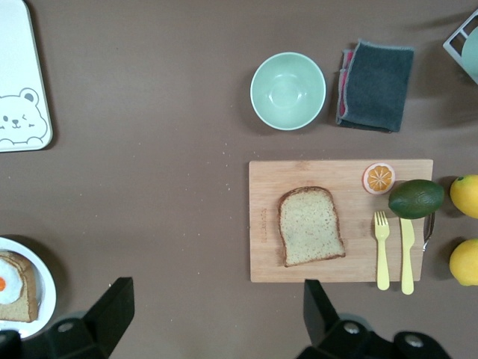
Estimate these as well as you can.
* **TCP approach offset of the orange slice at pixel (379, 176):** 353 mm
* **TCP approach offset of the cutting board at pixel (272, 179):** 367 mm
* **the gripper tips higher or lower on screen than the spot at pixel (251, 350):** Higher
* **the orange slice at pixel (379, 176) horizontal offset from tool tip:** Right 261 mm
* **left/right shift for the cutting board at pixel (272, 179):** Right 73 mm
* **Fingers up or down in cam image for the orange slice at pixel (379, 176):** Up
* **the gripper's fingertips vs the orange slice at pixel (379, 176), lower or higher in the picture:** Lower
